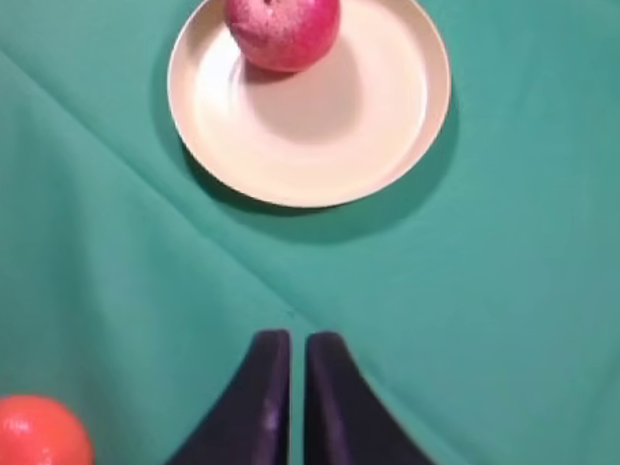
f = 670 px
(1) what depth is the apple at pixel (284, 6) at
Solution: approximately 39.0 centimeters
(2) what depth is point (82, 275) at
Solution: approximately 41.7 centimeters
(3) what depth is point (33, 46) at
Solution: approximately 46.8 centimeters
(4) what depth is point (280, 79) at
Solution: approximately 45.3 centimeters
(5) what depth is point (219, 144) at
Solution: approximately 43.6 centimeters
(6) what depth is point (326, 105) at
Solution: approximately 44.7 centimeters
